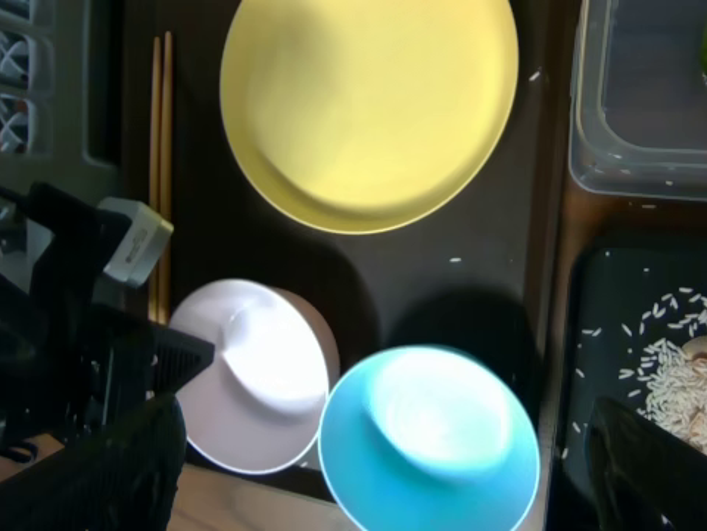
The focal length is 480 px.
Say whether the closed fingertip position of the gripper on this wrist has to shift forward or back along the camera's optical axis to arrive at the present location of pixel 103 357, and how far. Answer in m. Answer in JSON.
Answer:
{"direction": "forward", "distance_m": 0.133}

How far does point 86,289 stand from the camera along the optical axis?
0.238m

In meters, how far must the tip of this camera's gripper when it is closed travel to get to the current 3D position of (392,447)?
0.221

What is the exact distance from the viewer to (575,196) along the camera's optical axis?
261 millimetres

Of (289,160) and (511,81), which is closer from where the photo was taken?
(511,81)

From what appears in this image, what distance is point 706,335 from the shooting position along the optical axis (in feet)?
0.791

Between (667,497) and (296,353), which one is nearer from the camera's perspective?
(667,497)

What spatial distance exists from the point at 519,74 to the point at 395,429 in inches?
8.83

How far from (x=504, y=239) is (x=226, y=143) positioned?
0.200 m

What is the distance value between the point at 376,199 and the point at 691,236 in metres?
0.176

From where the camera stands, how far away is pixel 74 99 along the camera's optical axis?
33.2 centimetres

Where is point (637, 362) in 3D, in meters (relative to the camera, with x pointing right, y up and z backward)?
(0.157, -0.053, -0.255)

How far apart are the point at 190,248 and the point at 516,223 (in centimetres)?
22.8

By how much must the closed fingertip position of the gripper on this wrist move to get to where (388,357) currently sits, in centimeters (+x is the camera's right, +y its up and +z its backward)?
(1.6, -1.9, -18.5)

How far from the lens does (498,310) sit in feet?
0.913

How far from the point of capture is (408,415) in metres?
0.296

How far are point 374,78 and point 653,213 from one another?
17.8 cm

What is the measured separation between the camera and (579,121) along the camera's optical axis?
0.807 feet

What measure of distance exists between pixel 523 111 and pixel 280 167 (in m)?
0.157

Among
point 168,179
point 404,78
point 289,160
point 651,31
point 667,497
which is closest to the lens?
point 667,497

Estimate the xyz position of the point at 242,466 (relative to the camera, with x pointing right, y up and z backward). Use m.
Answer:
(-0.073, -0.133, -0.320)

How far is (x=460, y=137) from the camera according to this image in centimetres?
27.6

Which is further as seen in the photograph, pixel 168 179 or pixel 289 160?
pixel 168 179

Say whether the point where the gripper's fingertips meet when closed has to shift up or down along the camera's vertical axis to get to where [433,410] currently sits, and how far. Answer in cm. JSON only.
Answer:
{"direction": "down", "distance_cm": 5.4}

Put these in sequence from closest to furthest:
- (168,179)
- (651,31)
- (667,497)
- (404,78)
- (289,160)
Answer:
(667,497), (651,31), (404,78), (289,160), (168,179)

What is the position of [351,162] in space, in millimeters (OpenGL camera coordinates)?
(-1, 65, -304)

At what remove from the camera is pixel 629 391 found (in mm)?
258
